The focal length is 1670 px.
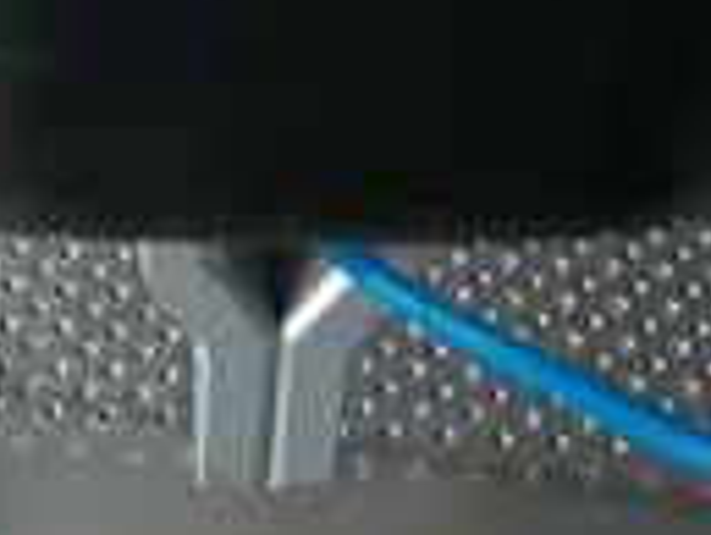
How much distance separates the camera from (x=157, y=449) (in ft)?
1.893

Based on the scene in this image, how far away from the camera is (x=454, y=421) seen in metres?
0.607

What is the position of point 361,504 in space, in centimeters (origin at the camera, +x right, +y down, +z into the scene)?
(0.2, 8.1, 57.4)

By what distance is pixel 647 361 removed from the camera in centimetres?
64.2

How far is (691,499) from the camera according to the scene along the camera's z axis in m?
0.599

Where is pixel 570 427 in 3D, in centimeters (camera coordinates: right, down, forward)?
(7.6, 5.8, 61.4)

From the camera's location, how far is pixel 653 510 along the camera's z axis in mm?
593

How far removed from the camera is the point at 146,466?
572mm

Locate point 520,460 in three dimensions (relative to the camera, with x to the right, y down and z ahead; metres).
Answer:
(0.058, 0.068, 0.600)

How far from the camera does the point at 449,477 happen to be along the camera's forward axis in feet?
1.933

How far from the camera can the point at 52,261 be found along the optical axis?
63.2 centimetres

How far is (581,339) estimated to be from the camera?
25.39 inches
